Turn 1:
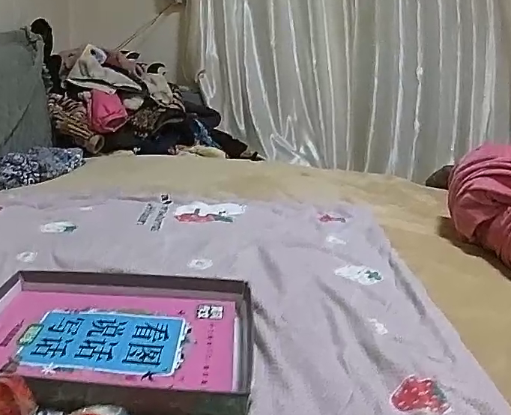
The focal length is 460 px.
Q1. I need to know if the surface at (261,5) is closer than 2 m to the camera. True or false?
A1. false

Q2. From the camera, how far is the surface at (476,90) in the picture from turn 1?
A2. The camera is separated from the surface at (476,90) in the picture from turn 1 by 2.83 m.

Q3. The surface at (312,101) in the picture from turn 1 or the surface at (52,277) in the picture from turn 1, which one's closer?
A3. The surface at (52,277) in the picture from turn 1 and the surface at (312,101) in the picture from turn 1 differ in depth, and the closer of them is the surface at (52,277) in the picture from turn 1.

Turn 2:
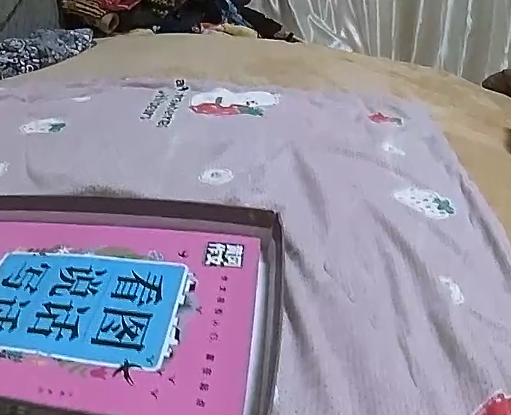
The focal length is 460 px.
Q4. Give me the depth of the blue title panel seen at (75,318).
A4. From the lens, the blue title panel seen at (75,318) is about 0.31 m away.

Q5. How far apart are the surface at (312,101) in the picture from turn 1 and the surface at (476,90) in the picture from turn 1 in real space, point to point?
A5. Straight-line distance, the surface at (312,101) in the picture from turn 1 to the surface at (476,90) in the picture from turn 1: 1.19 m.

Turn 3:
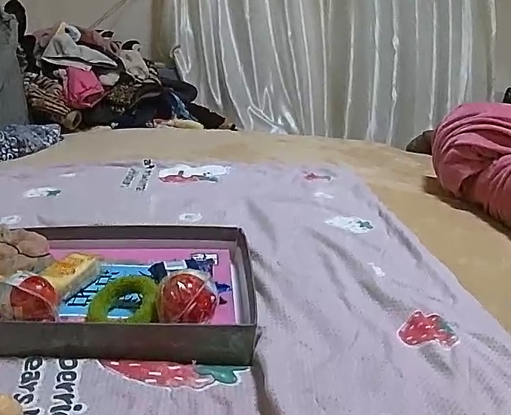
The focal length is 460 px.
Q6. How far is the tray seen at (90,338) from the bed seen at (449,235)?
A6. The Euclidean distance from the tray seen at (90,338) to the bed seen at (449,235) measures 0.61 m.

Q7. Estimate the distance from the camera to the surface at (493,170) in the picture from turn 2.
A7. The estimated depth of the surface at (493,170) in the picture from turn 2 from the camera is 0.69 m.

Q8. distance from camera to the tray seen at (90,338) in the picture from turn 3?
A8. The z-distance from the camera to the tray seen at (90,338) in the picture from turn 3 is 0.34 m.

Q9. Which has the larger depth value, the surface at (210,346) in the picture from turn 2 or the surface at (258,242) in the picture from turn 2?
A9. Depth comparison of the surface at (210,346) in the picture from turn 2 and the surface at (258,242) in the picture from turn 2: the farther is the surface at (258,242) in the picture from turn 2.

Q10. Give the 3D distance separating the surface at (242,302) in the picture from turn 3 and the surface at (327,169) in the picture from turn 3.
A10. The distance separating the surface at (242,302) in the picture from turn 3 and the surface at (327,169) in the picture from turn 3 is roughly 0.70 m.

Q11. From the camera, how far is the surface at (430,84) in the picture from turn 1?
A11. The depth of the surface at (430,84) in the picture from turn 1 is 2.79 m.

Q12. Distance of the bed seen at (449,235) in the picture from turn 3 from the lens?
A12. The distance from the camera to the bed seen at (449,235) in the picture from turn 3 comes out to 0.74 m.

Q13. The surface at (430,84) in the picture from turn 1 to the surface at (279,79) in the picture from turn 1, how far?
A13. A string stretched from the surface at (430,84) in the picture from turn 1 to the surface at (279,79) in the picture from turn 1 would measure 1.00 m.

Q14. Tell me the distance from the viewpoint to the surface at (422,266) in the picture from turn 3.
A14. The estimated depth of the surface at (422,266) in the picture from turn 3 from the camera is 0.57 m.

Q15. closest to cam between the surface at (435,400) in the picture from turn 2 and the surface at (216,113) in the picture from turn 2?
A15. Of the surface at (435,400) in the picture from turn 2 and the surface at (216,113) in the picture from turn 2, the lower depth value goes to the surface at (435,400) in the picture from turn 2.

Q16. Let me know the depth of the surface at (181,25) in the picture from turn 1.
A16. From the look of it, the surface at (181,25) in the picture from turn 1 is 2.73 m from the camera.

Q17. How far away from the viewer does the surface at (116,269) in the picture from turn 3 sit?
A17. From where the picture was taken, the surface at (116,269) in the picture from turn 3 is about 0.50 m away.

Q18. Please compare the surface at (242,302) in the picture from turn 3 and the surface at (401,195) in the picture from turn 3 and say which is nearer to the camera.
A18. Of the surface at (401,195) in the picture from turn 3 and the surface at (242,302) in the picture from turn 3, the one nearer the lens is the surface at (242,302) in the picture from turn 3.

